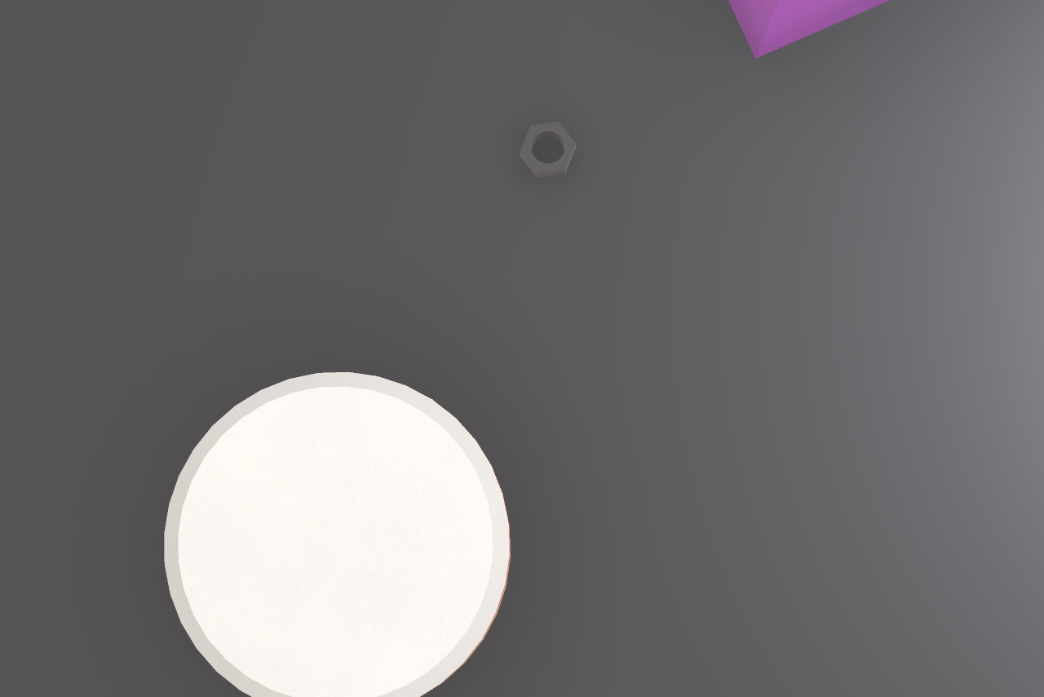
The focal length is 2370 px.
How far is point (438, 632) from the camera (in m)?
0.58
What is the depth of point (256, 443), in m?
0.58
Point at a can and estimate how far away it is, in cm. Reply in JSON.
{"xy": [337, 541], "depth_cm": 57.9}
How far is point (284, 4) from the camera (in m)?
0.63
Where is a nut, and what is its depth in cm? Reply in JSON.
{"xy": [553, 132], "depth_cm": 62.0}
